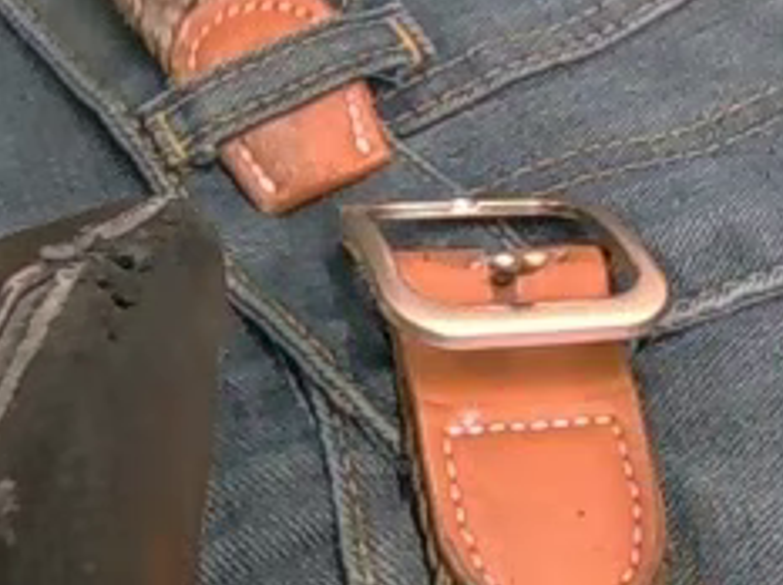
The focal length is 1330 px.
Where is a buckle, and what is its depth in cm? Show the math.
Pixel: (620, 314)
Endpoints: (367, 274), (663, 274)
Apparent size = 663 - 367 = 296 px
Actual size ≈ 4.3 cm
Depth = focal length × actual size / apparent size = 1330 × 4.3 / 296 = 19.3 cm
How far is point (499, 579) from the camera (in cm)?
16.8
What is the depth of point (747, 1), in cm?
26.1
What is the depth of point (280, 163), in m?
0.222
